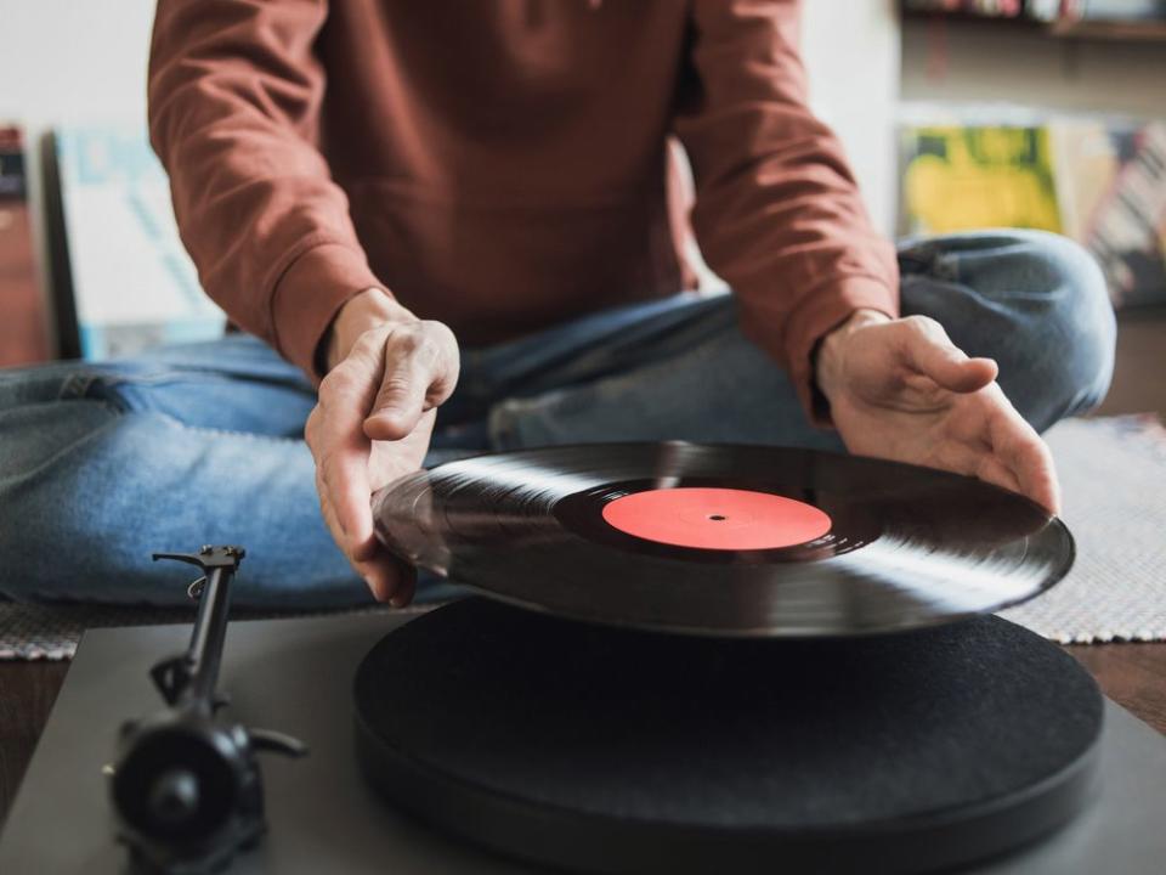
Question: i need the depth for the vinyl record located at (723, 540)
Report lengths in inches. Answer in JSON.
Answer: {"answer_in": 29.0}

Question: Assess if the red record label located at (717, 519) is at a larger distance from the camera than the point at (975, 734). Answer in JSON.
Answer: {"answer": true}

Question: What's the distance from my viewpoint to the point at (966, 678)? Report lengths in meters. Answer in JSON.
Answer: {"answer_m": 0.681}

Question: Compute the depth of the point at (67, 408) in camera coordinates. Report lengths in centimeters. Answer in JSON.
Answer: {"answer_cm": 109.9}

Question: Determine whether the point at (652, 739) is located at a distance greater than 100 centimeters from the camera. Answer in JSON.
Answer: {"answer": false}

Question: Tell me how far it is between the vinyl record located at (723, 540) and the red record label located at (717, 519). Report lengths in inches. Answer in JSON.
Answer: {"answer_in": 1.2}

